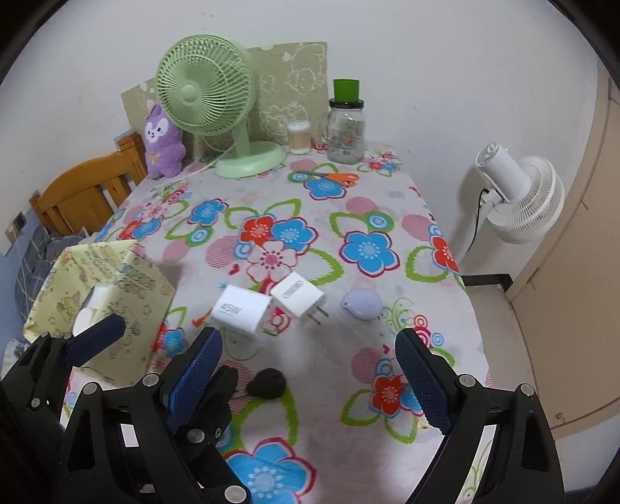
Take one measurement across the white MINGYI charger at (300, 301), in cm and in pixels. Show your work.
Real span ≈ 4.1 cm
Edge pixels: (289, 316), (313, 284)
Span in the image = √((313 − 289)² + (316 − 284)²) = 40 px
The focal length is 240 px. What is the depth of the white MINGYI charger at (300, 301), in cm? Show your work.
Distance = focal length × real span / span in the image = 240 × 4.1 / 40 = 24.6 cm
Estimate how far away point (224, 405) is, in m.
0.084
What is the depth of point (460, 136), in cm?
51.3
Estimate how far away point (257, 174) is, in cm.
47.5
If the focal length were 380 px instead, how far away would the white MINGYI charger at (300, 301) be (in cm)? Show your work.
Distance = focal length × real span / span in the image = 380 × 4.1 / 40 = 38.9 cm
